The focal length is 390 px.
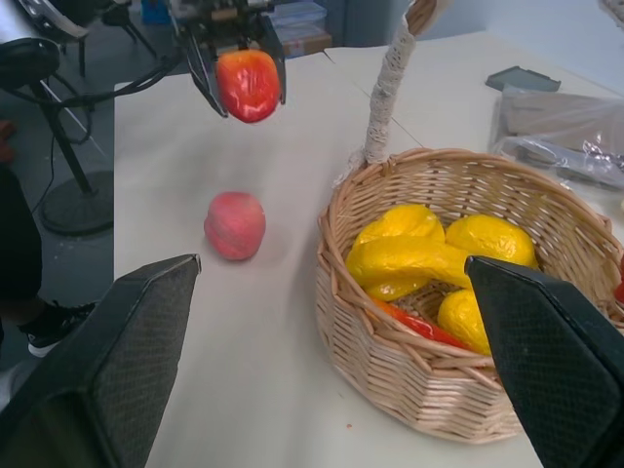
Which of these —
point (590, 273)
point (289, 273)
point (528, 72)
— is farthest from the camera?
point (528, 72)

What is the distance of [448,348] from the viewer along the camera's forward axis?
7.55 inches

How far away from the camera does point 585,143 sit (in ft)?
1.498

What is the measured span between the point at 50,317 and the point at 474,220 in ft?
3.389

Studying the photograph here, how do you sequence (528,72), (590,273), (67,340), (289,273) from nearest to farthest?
1. (67,340)
2. (590,273)
3. (289,273)
4. (528,72)

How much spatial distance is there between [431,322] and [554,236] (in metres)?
0.116

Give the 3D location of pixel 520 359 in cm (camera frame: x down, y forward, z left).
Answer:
(2.5, 7.7, -4.3)

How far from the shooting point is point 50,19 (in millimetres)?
307

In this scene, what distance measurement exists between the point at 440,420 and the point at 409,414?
1.9 cm

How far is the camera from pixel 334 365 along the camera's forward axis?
27.8 cm

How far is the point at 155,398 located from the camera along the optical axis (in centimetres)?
7.3

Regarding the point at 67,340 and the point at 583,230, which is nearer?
the point at 67,340

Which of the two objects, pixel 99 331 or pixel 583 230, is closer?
pixel 99 331

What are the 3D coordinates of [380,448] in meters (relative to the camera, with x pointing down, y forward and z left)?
(0.134, 0.240, -0.047)

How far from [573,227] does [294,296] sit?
0.713ft

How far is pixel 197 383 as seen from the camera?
271 millimetres

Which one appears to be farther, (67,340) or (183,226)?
(183,226)

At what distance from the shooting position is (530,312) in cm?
7.4

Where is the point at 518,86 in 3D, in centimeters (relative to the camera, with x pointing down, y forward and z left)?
(-24.5, 63.3, -35.1)

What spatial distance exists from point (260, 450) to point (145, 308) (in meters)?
0.211

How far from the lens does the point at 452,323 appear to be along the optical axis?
265mm

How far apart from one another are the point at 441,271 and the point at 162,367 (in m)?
0.228

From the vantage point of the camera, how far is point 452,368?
19.5 centimetres
